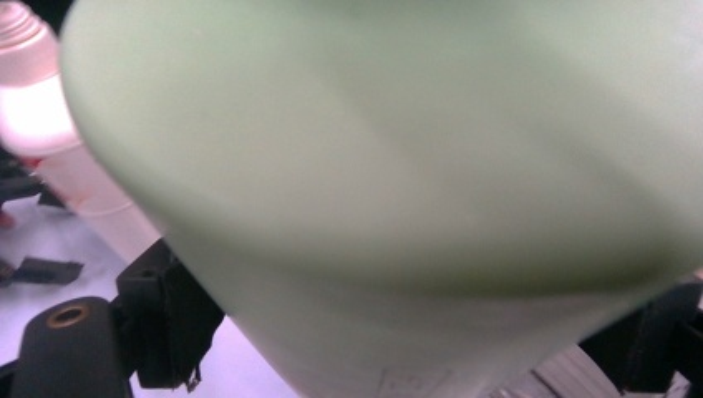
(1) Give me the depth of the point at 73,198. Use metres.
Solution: Roughly 0.207 metres from the viewpoint.
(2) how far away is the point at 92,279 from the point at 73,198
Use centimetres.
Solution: 14.2 centimetres or so.
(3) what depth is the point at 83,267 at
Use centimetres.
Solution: Its depth is about 31.8 centimetres.
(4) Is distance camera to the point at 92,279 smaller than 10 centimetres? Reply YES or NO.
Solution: NO
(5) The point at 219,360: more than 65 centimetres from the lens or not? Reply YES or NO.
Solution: NO
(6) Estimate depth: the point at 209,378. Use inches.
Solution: The depth is 10.3 inches.
